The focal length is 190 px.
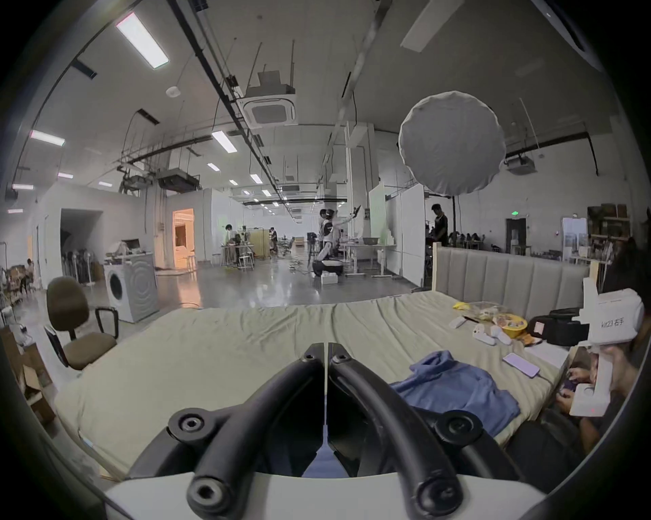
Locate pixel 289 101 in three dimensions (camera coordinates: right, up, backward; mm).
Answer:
(-611, 2654, -2465)

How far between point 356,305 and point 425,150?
120.7cm

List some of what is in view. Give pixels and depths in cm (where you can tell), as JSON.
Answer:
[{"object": "office chair", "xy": [70, 316]}, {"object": "shirt", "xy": [457, 387], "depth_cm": 40.6}]

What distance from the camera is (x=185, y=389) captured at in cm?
40.8

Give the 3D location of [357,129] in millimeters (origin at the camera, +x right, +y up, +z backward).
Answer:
(743, 3124, -3854)

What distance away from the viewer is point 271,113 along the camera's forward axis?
2.724 meters

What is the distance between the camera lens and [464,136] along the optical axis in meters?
0.919

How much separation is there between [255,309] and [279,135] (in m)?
7.132

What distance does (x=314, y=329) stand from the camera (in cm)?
88.8

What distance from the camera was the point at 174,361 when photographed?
1.738 ft

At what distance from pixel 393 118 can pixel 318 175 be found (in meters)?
3.776

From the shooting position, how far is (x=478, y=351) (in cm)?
55.0

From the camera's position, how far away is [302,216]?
7.199 metres

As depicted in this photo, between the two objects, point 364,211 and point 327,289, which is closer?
point 327,289

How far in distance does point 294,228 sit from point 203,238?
11.222 feet

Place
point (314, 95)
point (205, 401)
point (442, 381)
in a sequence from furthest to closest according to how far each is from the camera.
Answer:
point (314, 95)
point (442, 381)
point (205, 401)

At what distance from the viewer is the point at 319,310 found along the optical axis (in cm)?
112.5

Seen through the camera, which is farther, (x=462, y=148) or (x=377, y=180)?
(x=377, y=180)
